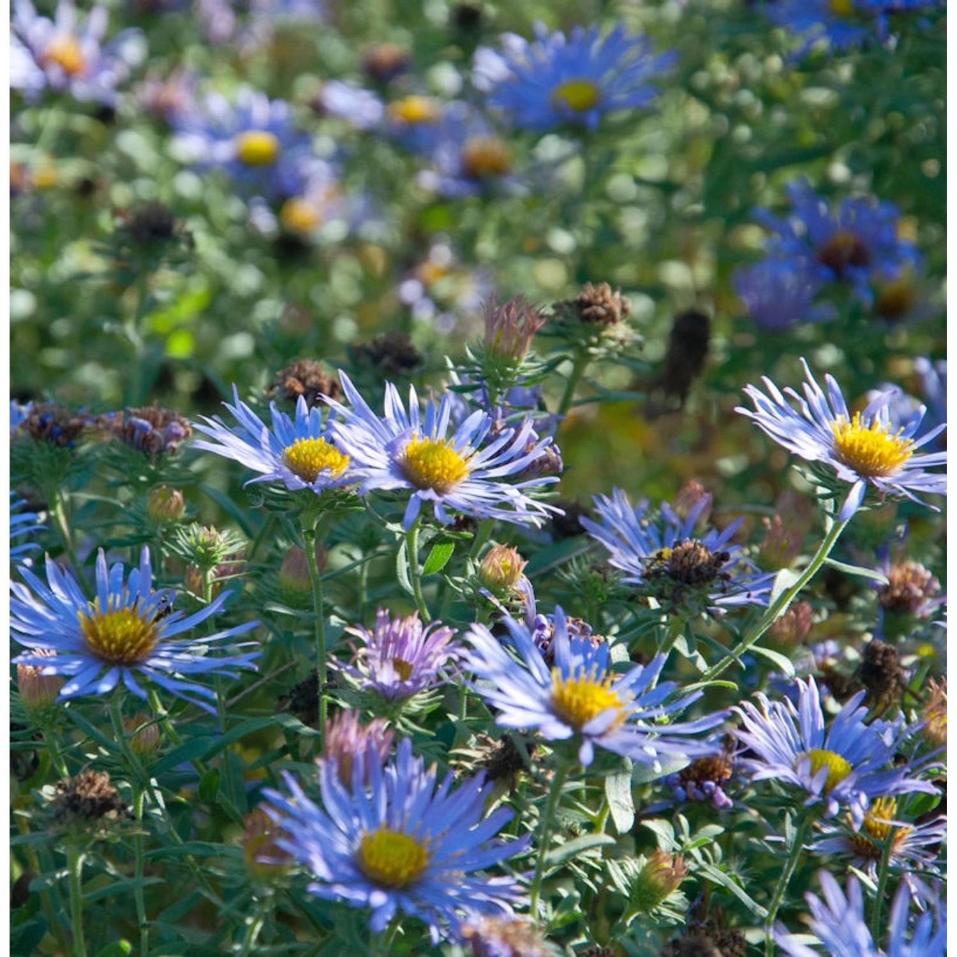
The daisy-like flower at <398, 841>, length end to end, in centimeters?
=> close to 3.7 centimeters
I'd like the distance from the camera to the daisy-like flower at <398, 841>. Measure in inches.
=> About 11.4 inches from the camera.
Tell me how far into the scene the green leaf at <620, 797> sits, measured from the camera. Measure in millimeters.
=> 314 millimeters from the camera.
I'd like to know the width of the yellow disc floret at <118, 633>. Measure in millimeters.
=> I'd put it at 12 millimeters.
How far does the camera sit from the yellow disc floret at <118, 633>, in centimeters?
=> About 32.1 centimeters from the camera.
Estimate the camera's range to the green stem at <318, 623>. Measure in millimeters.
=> I'd say 325 millimeters.
